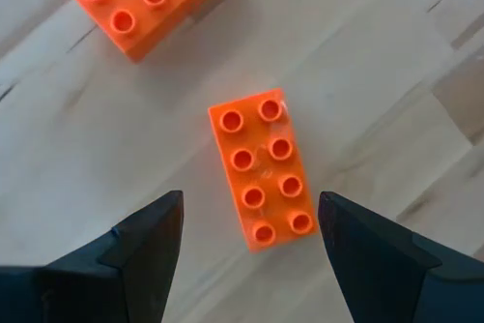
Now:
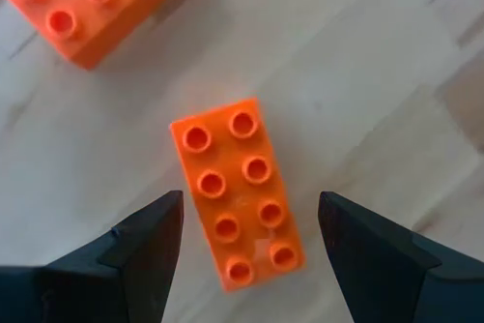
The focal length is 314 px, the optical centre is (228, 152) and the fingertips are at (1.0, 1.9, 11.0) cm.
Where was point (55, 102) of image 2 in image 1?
[106, 89]
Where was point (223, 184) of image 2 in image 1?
[252, 159]
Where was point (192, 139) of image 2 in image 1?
[227, 121]
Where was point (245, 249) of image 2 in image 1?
[269, 214]
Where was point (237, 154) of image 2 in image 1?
[264, 135]
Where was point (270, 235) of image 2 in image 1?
[289, 204]
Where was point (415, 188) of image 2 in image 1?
[413, 170]
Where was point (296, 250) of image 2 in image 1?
[311, 217]
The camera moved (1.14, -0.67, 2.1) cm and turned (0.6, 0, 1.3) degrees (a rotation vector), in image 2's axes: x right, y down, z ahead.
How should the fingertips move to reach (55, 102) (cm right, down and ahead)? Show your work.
Same point in image 1: (106, 89)
Lens distortion: small
With the camera's turn undone = (106, 89) rotated by (-0.6, 0, -1.3) degrees = (105, 95)
Parallax in x = 105 - 55 = 50 px
Pixels from centre = 105 - 228 = -123 px
Depth = (focal length · move right - pixels from centre · move ahead) / parallax = (314 · 1.14 - (-123) · 2.1) / 50 = (357.96 - (-258.3)) / 50 = 616.26 / 50 = 12.3 cm
Right of the camera = (x - centre x) · depth / focal length = (55 - 228) · 12.3 / 314 = -6.8 cm
Down from the camera = (y - centre y) · depth / focal length = (102 - 152) · 12.3 / 314 = -2.0 cm
Offset = (right, down, depth) - fingertips = (-6.8, -2.0, 12.3) - (1.0, 1.9, 11.0) = (-7.8, -3.9, 1.3) cm
Between the fingers? no
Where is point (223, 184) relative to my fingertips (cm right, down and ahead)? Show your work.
Same point in image 1: (252, 159)
Lens distortion: small
With the camera's turn undone = (252, 159) rotated by (-0.6, 0, -1.3) degrees = (252, 162)
Parallax in x = 252 - 223 = 29 px
Pixels from centre = 252 - 228 = 24 px
Depth = (focal length · move right - pixels from centre · move ahead) / parallax = (314 · 1.14 - 24 · 2.1) / 29 = (357.96 - 50.4) / 29 = 307.56 / 29 = 10.6 cm
Right of the camera = (x - centre x) · depth / focal length = (223 - 228) · 10.6 / 314 = -0.2 cm
Down from the camera = (y - centre y) · depth / focal length = (184 - 152) · 10.6 / 314 = 1.1 cm
Offset = (right, down, depth) - fingertips = (-0.2, 1.1, 10.6) - (1.0, 1.9, 11.0) = (-1.2, -0.8, -0.4) cm
Between the fingers? yes
